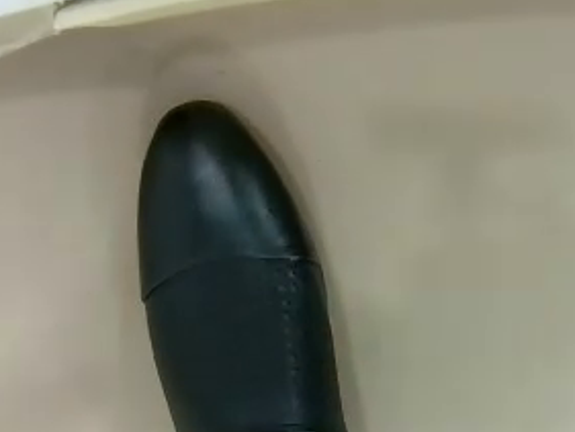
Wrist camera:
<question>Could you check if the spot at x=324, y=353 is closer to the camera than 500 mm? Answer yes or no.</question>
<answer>Yes</answer>
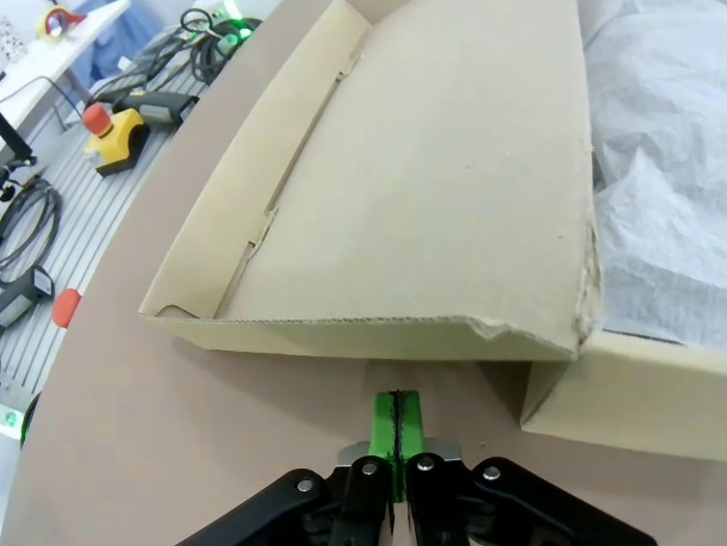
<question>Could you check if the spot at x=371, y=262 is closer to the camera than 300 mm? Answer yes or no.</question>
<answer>Yes</answer>
